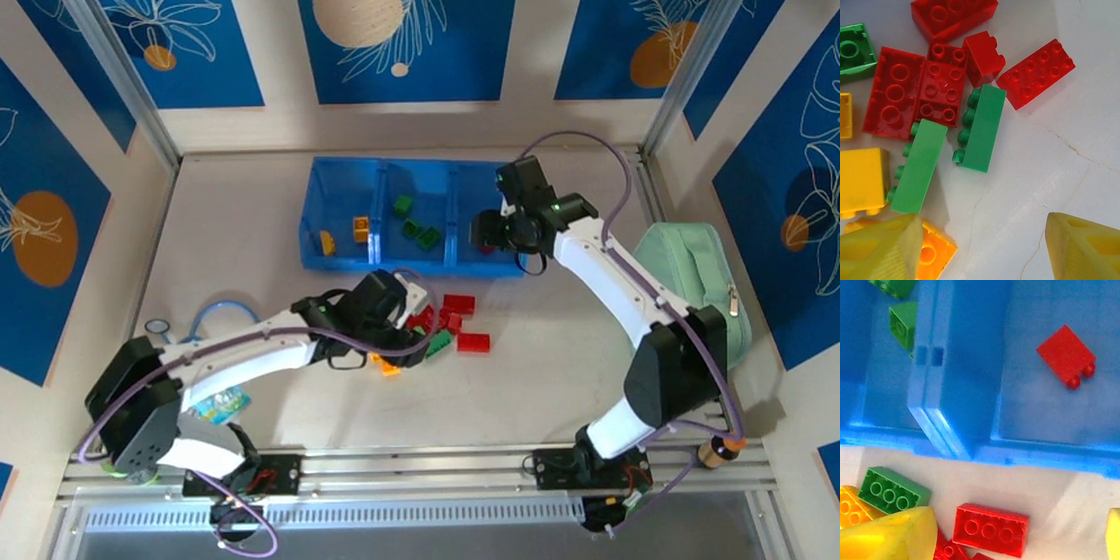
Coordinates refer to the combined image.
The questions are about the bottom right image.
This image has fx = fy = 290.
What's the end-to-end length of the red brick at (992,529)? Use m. 0.064 m
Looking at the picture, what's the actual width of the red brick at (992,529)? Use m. 0.035 m
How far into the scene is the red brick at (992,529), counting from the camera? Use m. 0.247 m
